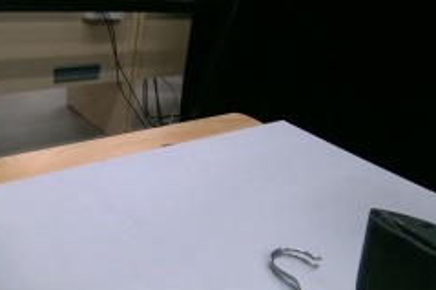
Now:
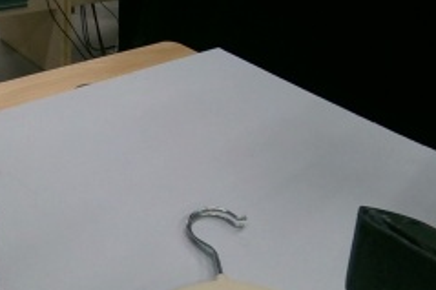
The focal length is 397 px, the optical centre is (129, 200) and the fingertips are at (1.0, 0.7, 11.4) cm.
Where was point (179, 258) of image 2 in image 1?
[265, 285]
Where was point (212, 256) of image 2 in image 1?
[293, 286]
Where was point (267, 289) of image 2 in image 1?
out of view
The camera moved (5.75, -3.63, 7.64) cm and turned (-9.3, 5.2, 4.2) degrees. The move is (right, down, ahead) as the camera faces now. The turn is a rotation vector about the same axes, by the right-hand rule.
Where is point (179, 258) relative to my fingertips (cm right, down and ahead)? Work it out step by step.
Match in image 1: (265, 285)
Lens distortion: small
Corrected for the turn = (265, 285) rotated by (9.3, -5.2, -4.2) degrees = (227, 210)
Shift in x = 227 - 179 = 48 px
Pixels from centre = 227 - 129 = 98 px
Depth = (focal length * move right - pixels from centre * move ahead) / shift = (397 * 5.75 - 98 * 7.64) / 48 = (2282.75 - 748.72) / 48 = 1534.03 / 48 = 32.0 cm
Right of the camera = (x - centre x) * depth / focal length = (179 - 129) * 32.0 / 397 = 4.0 cm
Down from the camera = (y - centre y) * depth / focal length = (258 - 200) * 32.0 / 397 = 4.7 cm
From the fingertips = (right, down, depth) - fingertips = (4.0, 4.7, 32.0) - (1.0, 0.7, 11.4) = (3.0, 4.0, 20.6) cm
If I closed now, would that point be between the fingertips? no
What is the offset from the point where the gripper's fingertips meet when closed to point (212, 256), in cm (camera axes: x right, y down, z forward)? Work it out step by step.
Match in image 1: (293, 286)
Lens distortion: small
Corrected for the turn = (293, 286) rotated by (9.3, -5.2, -4.2) degrees = (253, 208)
Shift in y = 208 - 256 = -48 px
Pixels from centre = 208 - 200 = 8 px
Depth = (focal length * move down - pixels from centre * move ahead) / shift = (397 * (-3.63) - 8 * 7.64) / (-48) = (-1441.11 - 61.12) / (-48) = -1502.23 / (-48) = 31.3 cm
Right of the camera = (x - centre x) * depth / focal length = (212 - 129) * 31.3 / 397 = 6.5 cm
Down from the camera = (y - centre y) * depth / focal length = (256 - 200) * 31.3 / 397 = 4.4 cm
From the fingertips = (right, down, depth) - fingertips = (6.5, 4.4, 31.3) - (1.0, 0.7, 11.4) = (5.5, 3.7, 19.9) cm
If I closed now, would that point be between the fingertips? no
